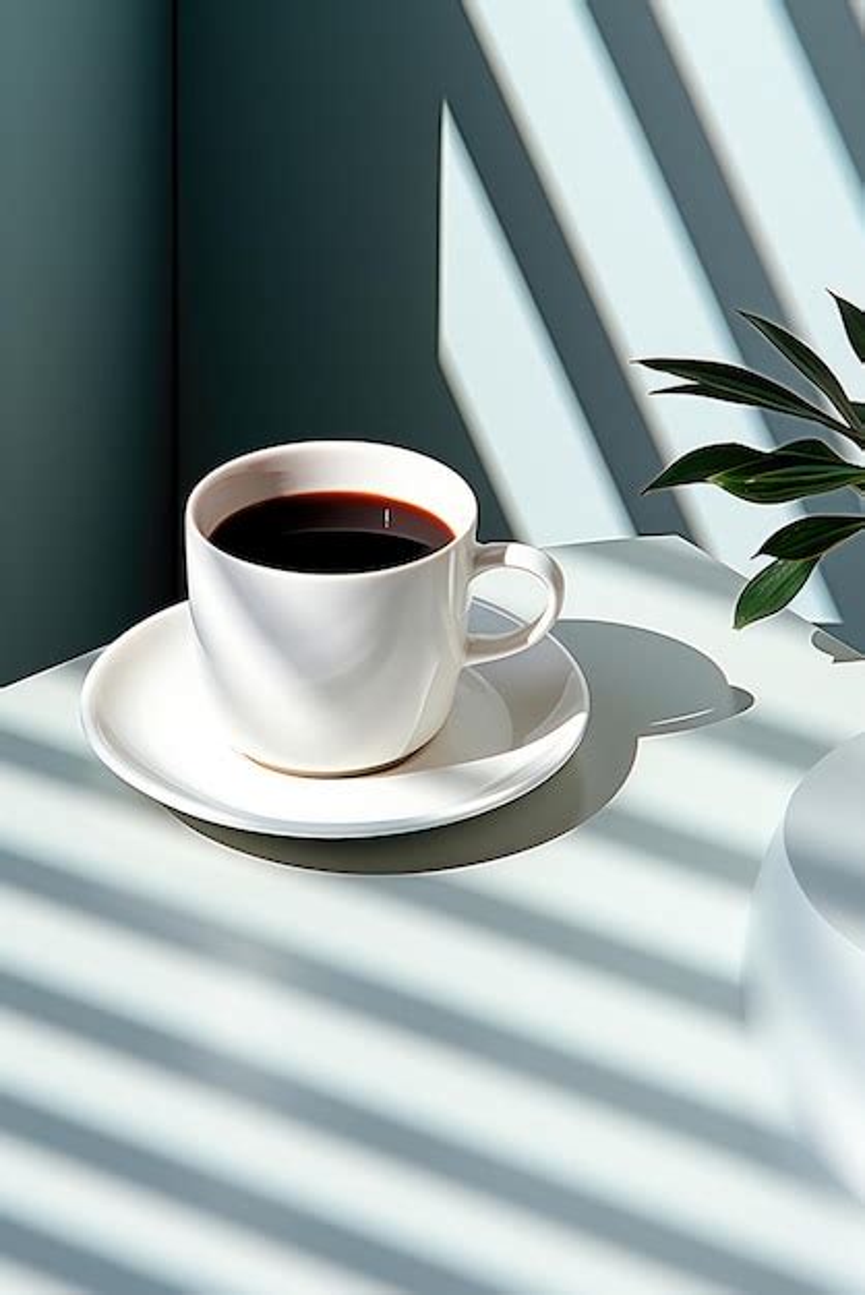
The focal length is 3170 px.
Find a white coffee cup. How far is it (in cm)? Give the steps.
Location: (344, 623)
Endpoints: (216, 698), (476, 520)
Span in pixels = √((476 - 216)² + (698 - 520)²) = 315 px
Actual span ≈ 9.2 cm
Depth = focal length × actual span / span in pixels = 3170 × 9.2 / 315 = 92.6 cm
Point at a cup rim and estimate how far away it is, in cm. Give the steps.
Location: (325, 445)
Endpoints: (187, 499), (476, 514)
Span in pixels = √((476 - 187)² + (514 - 499)²) = 289 px
Actual span ≈ 8.8 cm
Depth = focal length × actual span / span in pixels = 3170 × 8.8 / 289 = 96.5 cm
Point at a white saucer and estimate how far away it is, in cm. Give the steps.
Location: (404, 797)
Endpoints: (85, 731), (574, 747)
Span in pixels = √((574 - 85)² + (747 - 731)²) = 489 px
Actual span ≈ 14.8 cm
Depth = focal length × actual span / span in pixels = 3170 × 14.8 / 489 = 95.9 cm
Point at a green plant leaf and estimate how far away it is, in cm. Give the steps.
Location: (741, 389)
Endpoints: (638, 360), (863, 435)
Span in pixels = √((863 - 638)² + (435 - 360)²) = 237 px
Actual span ≈ 6.5 cm
Depth = focal length × actual span / span in pixels = 3170 × 6.5 / 237 = 86.9 cm
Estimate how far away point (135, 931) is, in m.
0.91
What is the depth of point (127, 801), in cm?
95.8
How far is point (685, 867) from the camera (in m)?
0.94
